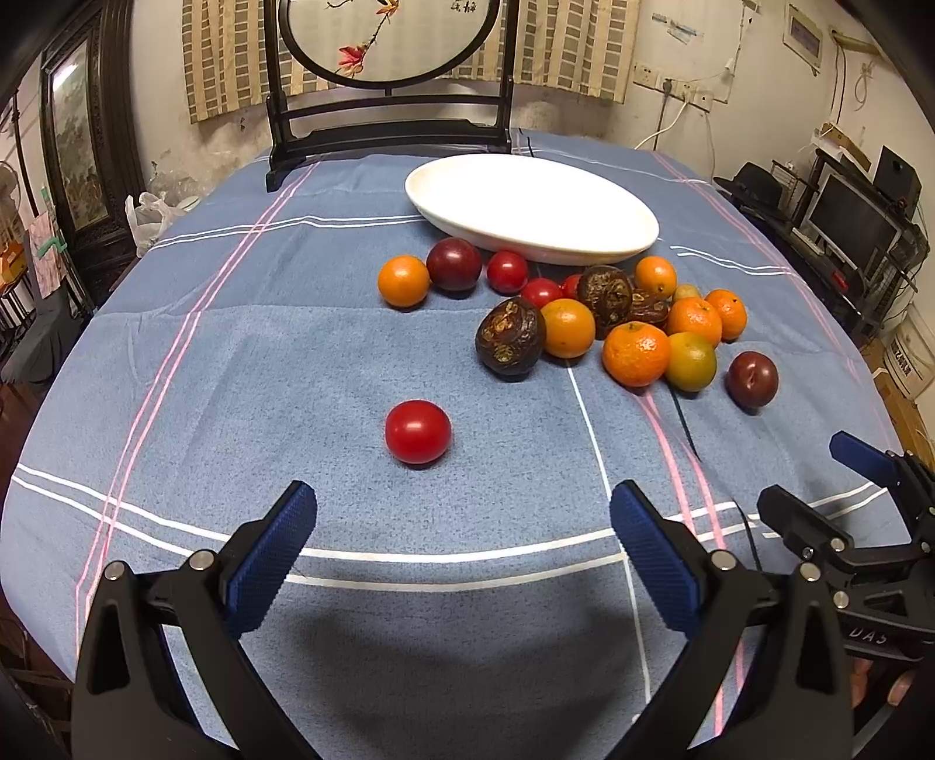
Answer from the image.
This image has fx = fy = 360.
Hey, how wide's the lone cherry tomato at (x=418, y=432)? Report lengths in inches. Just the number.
1.2
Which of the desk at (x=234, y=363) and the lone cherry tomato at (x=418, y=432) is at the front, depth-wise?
lone cherry tomato
